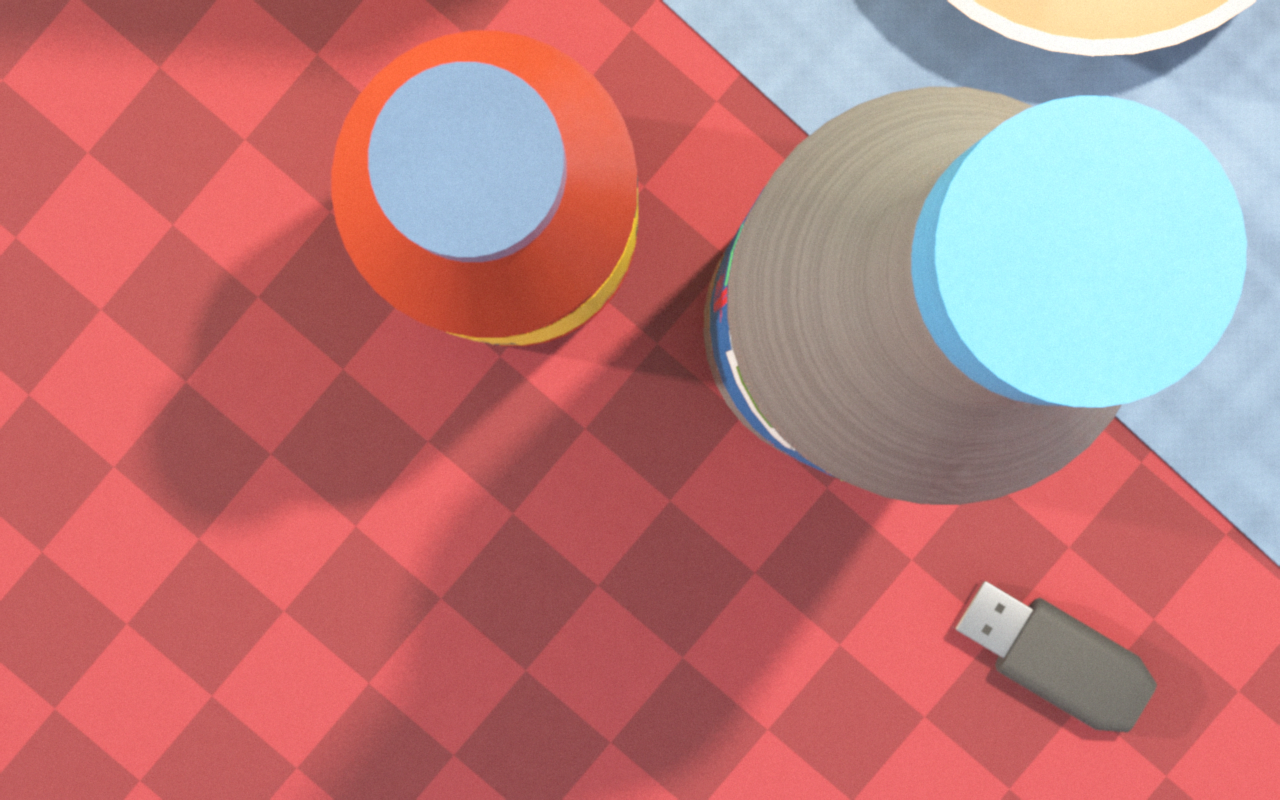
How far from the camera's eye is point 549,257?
327 millimetres

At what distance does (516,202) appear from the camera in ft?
1.002

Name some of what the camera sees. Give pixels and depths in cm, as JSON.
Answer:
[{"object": "plug", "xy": [1059, 658], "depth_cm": 41.5}]

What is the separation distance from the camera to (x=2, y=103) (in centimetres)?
42.4

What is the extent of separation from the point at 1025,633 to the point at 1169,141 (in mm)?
238

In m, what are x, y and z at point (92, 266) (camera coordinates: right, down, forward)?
(-0.117, -0.028, 0.424)

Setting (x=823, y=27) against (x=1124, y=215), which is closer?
(x=1124, y=215)

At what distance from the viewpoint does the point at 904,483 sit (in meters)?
0.277

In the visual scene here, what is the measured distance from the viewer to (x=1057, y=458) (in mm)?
277

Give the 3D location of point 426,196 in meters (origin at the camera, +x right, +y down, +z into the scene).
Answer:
(-0.033, -0.031, 0.305)

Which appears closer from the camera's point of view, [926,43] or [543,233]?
[543,233]

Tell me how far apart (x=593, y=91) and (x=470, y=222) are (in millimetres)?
45

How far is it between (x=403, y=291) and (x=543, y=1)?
11.2cm

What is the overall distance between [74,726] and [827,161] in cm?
23.5

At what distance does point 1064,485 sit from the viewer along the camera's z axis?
0.424m

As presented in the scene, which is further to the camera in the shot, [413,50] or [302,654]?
[302,654]

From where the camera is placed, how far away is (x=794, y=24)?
0.422m

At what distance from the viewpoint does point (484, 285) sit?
32.7 centimetres
